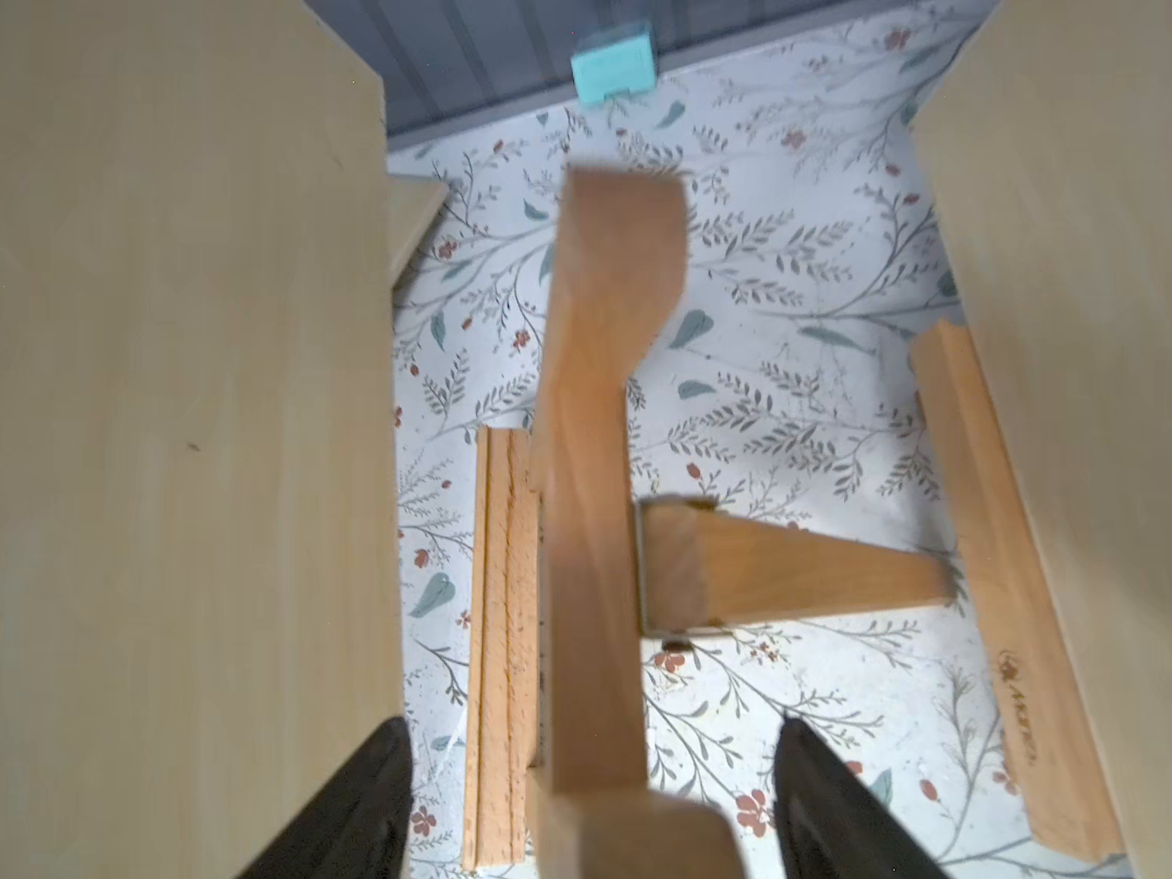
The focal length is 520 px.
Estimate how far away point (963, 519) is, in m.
0.216
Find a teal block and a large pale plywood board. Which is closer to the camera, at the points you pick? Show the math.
Teal block: at (609, 69), depth ≈ 37.4 cm
Large pale plywood board: at (1139, 140), depth ≈ 16.7 cm
Depths: 16.7 < 37.4
Closer: large pale plywood board
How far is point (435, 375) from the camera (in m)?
0.373
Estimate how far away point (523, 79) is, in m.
0.430
